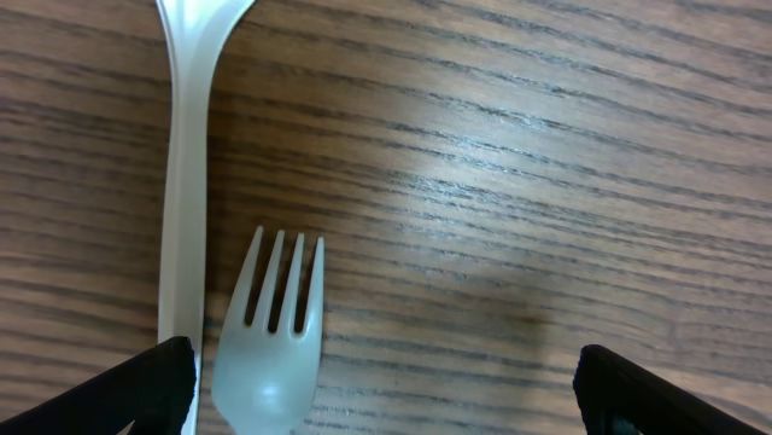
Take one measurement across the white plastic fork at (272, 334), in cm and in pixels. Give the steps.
True span ~ 2.5 cm
Edge pixels: (224, 326), (320, 342)
Span in pixels = sqrt((320 - 224)**2 + (342 - 326)**2) = 97 px
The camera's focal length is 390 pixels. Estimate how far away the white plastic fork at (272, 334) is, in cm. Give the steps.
Distance = focal length * true span / span in pixels = 390 * 2.5 / 97 = 10.1 cm
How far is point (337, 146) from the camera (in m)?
0.100
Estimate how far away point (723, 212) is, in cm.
10.8
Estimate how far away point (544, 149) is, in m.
0.102
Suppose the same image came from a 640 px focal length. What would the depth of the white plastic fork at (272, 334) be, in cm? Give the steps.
Distance = focal length * true span / span in pixels = 640 * 2.5 / 97 = 16.5 cm
